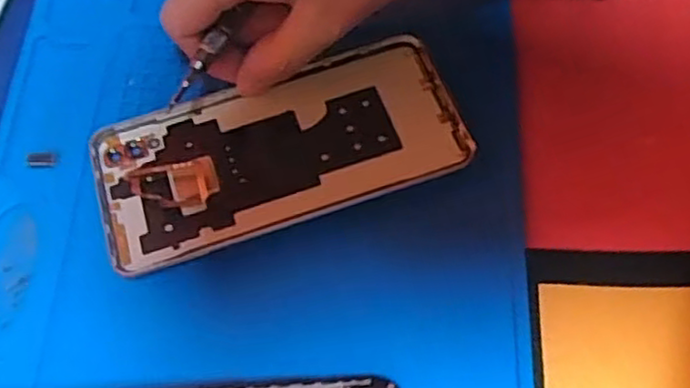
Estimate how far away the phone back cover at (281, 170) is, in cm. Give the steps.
Opposite edges: (99, 209), (449, 93)
Actual size: about 15.8 cm
Size in pixels = sqrt((449 - 99)^2 + (209 - 93)^2) = 369 px
Focal length: about 690 px
Depth = focal length * actual size / size in pixels = 690 * 15.8 / 369 = 29.5 cm
